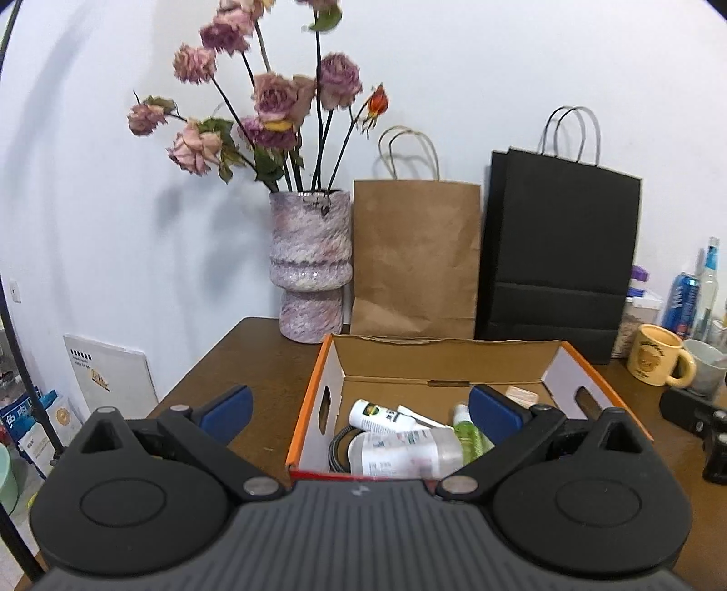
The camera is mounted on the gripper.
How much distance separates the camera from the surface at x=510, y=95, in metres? Maybe 0.465 metres.
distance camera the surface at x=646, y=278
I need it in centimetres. I'd estimate 44.2 centimetres.
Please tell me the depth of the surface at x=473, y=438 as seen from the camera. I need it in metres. Looks like 0.310 metres.
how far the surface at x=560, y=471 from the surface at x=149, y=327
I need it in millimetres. About 882 millimetres.
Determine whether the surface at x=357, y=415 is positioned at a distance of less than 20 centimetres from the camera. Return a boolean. False
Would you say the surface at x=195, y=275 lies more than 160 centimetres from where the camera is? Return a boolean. False
